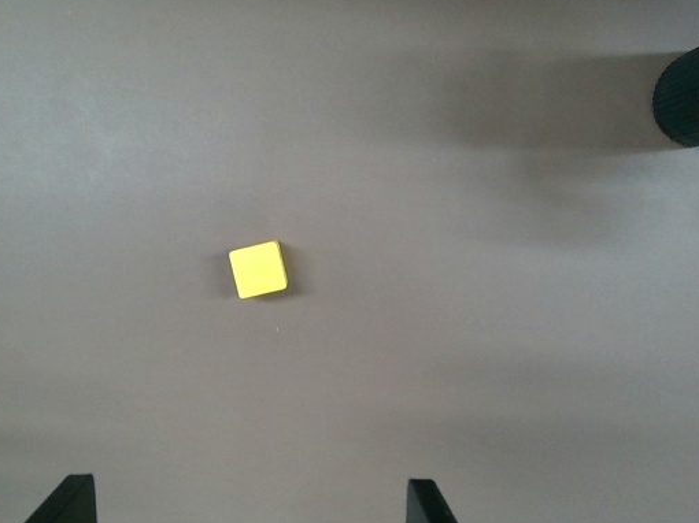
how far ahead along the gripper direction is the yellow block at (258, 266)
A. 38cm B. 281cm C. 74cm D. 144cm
A.
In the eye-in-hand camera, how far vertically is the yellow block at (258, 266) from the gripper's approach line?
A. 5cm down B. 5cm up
B.
